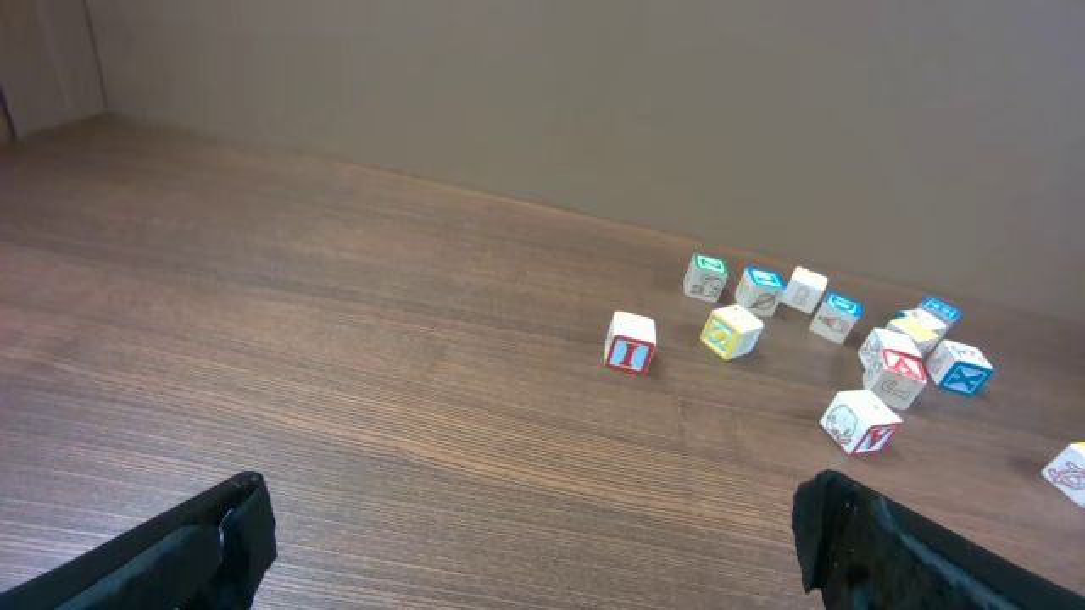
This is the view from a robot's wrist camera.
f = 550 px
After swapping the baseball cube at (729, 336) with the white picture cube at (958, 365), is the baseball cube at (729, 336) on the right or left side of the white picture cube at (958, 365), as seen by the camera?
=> right
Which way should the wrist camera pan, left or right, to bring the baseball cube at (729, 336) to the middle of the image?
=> right
